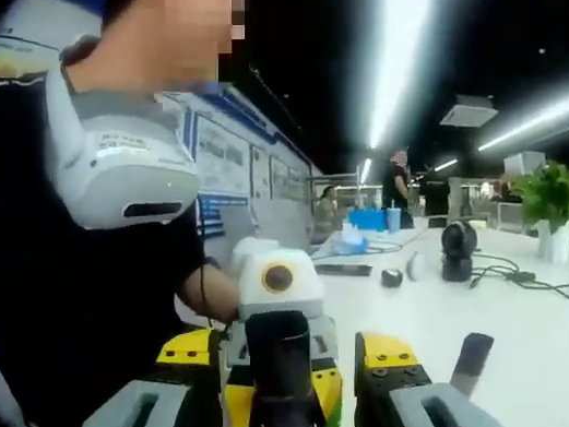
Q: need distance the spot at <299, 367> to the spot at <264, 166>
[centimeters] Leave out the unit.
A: 326.7
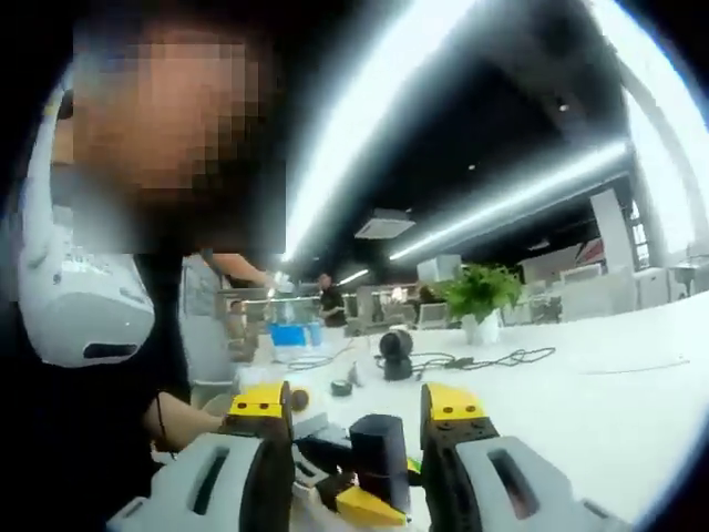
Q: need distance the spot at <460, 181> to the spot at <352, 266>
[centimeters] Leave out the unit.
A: 334.1
